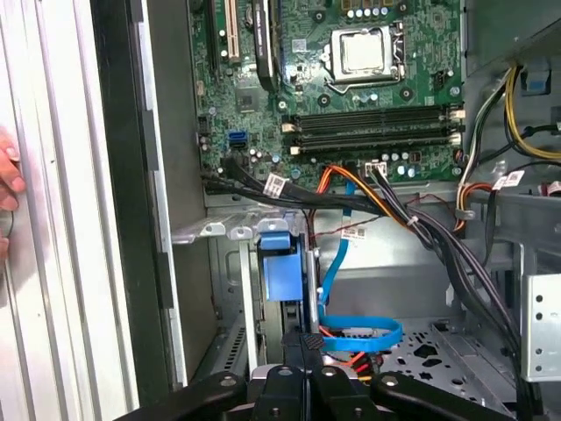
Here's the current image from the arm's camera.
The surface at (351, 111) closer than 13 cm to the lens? No.
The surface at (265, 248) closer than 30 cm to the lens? Yes.
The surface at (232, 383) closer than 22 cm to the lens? Yes.
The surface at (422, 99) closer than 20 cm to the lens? No.
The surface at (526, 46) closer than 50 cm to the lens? Yes.
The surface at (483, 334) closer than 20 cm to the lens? No.
